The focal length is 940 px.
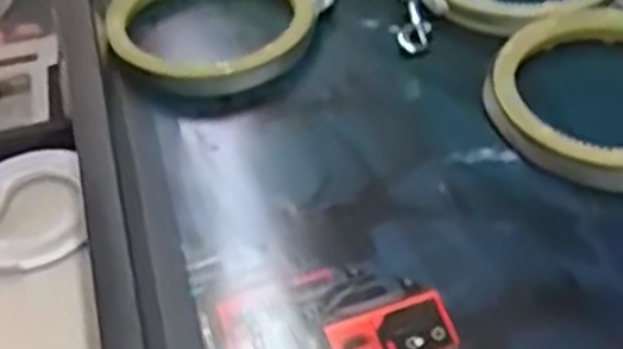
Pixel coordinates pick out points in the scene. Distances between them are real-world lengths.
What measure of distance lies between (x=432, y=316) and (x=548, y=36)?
0.196 meters

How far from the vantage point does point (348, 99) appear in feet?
1.725

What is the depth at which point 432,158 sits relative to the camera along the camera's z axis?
0.485 metres

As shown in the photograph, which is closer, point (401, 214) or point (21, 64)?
point (401, 214)

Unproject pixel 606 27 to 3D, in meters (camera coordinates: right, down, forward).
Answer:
(0.166, -0.083, 0.533)

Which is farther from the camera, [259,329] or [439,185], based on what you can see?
[439,185]

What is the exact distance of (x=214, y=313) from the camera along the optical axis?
425mm

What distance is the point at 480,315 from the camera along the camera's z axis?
1.381 ft

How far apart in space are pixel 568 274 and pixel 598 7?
0.577ft

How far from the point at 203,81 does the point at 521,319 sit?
223 millimetres

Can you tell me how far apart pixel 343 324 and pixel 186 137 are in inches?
6.04

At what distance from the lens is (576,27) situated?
532 mm

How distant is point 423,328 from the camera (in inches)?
16.30

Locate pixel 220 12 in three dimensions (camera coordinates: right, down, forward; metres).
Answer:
(-0.058, -0.104, 0.597)

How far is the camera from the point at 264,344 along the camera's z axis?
0.412 meters

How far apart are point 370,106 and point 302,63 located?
0.052 meters

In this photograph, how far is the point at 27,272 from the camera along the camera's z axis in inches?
29.28

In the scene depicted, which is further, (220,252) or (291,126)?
(291,126)

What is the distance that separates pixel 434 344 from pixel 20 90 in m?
0.948

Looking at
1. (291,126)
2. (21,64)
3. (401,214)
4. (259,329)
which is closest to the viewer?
(259,329)

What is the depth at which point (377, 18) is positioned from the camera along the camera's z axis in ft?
1.881

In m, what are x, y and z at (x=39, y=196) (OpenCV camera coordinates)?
(-0.233, 0.019, 0.802)

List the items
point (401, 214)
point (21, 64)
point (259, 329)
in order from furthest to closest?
point (21, 64) > point (401, 214) > point (259, 329)
